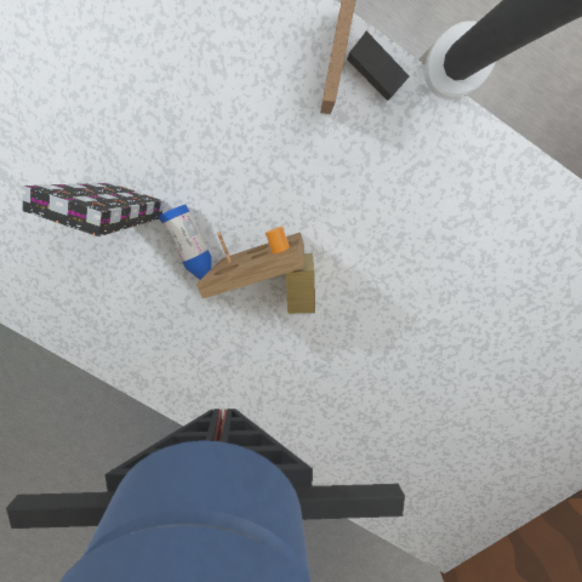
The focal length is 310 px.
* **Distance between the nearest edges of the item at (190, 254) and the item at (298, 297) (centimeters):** 14.2
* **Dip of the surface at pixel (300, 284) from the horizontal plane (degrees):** 0
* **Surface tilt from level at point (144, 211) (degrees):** 90
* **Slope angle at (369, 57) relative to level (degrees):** 0
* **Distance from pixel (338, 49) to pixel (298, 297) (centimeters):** 33.6
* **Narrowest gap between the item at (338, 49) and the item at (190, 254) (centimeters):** 27.1
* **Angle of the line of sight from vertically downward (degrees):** 20
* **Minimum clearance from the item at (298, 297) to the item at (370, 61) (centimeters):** 26.5
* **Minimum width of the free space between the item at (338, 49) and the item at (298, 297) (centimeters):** 22.9
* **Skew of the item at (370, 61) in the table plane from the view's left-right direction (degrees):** 42
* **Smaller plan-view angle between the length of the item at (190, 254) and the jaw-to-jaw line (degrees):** 67
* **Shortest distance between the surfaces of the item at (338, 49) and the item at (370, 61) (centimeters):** 0.8
